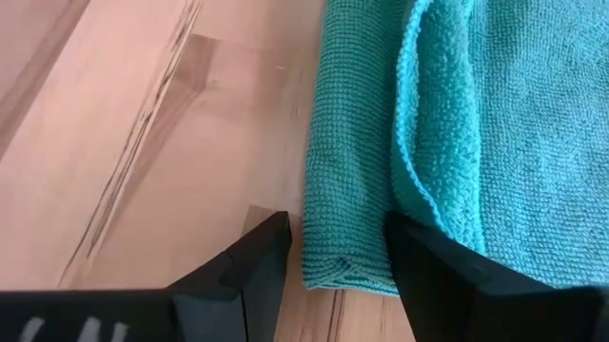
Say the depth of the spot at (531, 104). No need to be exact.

The depth is 12cm.

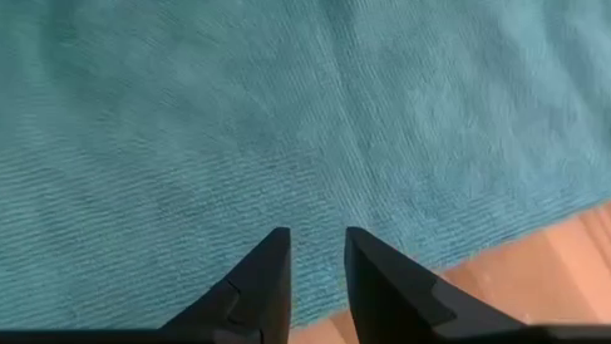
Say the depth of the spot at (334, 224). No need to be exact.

The depth is 15cm.

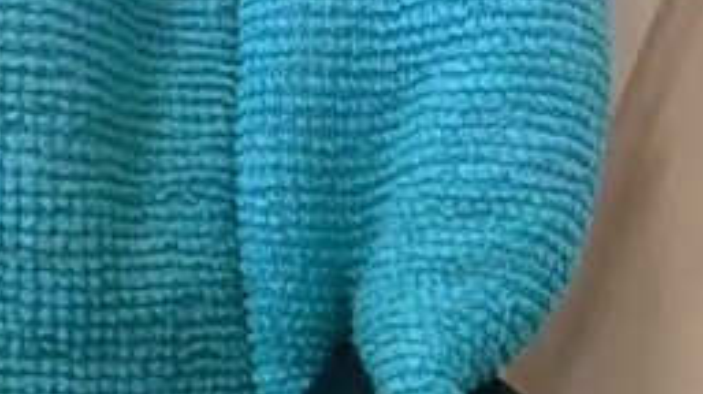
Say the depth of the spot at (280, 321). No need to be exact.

The depth is 10cm.

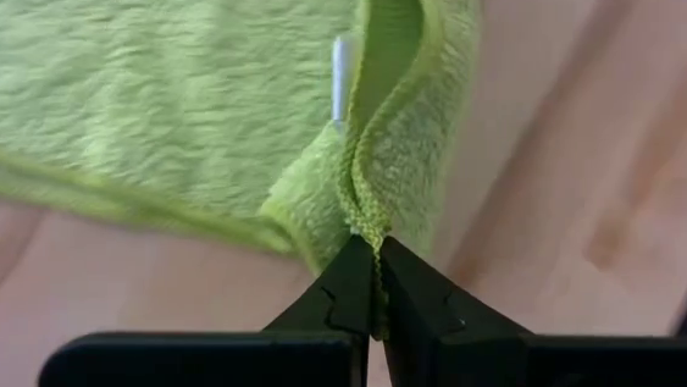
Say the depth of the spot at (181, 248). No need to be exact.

The depth is 12cm.

